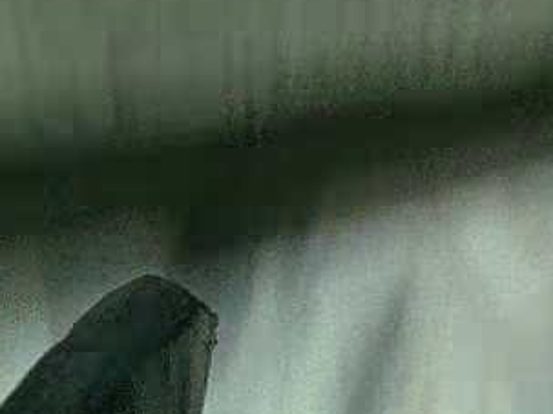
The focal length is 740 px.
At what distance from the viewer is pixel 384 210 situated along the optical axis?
2.524 ft

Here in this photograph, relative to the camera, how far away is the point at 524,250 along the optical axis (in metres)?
0.792

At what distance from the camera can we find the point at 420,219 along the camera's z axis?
77.5 centimetres

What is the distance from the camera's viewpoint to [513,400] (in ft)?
2.392

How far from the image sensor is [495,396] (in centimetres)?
72.6

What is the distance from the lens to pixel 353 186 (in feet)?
2.510

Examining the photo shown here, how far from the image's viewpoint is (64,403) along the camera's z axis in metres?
0.069

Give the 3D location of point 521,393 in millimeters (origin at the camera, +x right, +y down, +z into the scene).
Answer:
(255, 194, 737)

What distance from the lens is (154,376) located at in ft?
0.266

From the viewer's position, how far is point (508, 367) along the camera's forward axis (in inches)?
29.36
